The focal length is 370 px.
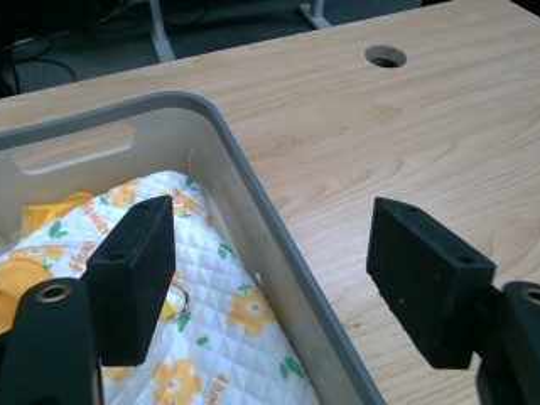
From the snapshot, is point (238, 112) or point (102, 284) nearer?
point (102, 284)

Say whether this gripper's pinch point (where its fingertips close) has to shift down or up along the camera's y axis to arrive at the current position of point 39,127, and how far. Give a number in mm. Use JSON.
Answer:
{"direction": "up", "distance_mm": 57}

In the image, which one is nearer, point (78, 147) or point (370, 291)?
point (78, 147)

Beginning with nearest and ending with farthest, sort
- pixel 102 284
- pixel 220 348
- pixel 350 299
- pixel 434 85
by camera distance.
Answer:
pixel 102 284 < pixel 220 348 < pixel 350 299 < pixel 434 85

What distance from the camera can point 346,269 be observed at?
0.914ft

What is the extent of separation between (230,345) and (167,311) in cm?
4.6

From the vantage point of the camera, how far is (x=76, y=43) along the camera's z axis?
156.0cm

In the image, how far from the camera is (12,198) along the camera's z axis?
0.247 metres

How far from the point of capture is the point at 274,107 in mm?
385

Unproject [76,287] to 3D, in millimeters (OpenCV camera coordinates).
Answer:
(-35, 16, 64)

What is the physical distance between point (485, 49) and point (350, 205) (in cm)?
31.6

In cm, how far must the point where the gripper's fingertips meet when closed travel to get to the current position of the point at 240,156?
11.2

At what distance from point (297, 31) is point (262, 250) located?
1.721 meters

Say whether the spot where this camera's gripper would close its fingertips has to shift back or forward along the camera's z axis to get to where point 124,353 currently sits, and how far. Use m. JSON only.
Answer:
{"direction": "back", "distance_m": 0.043}

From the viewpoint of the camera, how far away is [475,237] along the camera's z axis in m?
0.304

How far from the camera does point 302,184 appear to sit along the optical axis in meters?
0.325

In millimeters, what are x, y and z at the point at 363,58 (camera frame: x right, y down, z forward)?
(111, -173, 449)

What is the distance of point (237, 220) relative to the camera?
0.253 metres

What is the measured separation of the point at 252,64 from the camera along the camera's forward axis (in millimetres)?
427

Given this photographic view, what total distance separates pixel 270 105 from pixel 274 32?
1.481 meters

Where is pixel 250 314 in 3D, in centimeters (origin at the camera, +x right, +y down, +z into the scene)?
(-1.2, 6.5, 21.1)

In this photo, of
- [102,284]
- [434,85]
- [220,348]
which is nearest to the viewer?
[102,284]

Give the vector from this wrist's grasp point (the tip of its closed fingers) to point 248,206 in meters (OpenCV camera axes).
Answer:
(-0.013, -0.005, 0.108)

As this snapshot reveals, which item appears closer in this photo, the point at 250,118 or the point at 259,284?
the point at 259,284

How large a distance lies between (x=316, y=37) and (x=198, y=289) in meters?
0.374

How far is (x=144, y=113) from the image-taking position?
9.87 inches

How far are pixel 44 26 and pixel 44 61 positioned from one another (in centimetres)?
22.4
